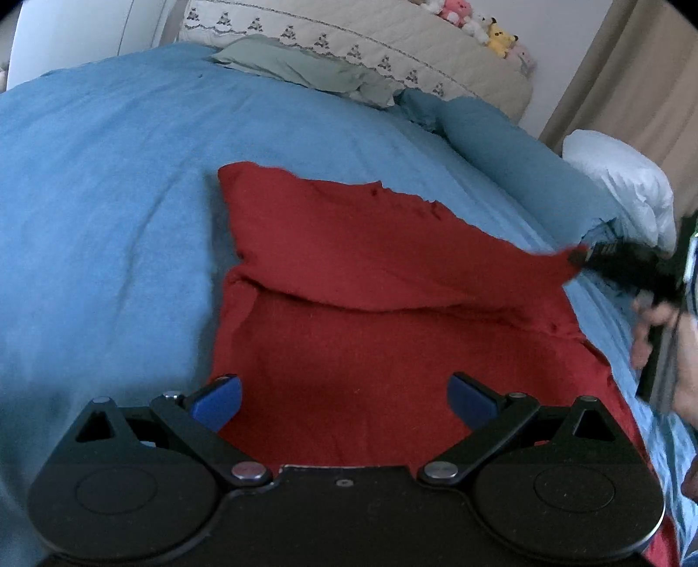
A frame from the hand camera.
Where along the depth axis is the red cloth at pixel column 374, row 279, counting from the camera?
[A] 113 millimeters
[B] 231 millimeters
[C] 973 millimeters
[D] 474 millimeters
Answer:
[B] 231 millimeters
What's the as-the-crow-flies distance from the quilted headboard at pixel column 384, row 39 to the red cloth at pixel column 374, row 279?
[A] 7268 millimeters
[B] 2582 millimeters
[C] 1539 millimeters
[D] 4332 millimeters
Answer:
[C] 1539 millimeters
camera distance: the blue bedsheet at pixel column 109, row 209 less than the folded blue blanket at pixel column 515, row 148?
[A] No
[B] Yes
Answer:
[B] Yes
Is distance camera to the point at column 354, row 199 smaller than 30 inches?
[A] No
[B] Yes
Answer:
[B] Yes
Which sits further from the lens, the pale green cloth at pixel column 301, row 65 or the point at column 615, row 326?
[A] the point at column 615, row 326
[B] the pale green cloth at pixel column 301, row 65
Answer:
[B] the pale green cloth at pixel column 301, row 65
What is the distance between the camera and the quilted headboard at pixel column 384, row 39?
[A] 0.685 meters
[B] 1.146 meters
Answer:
[B] 1.146 meters
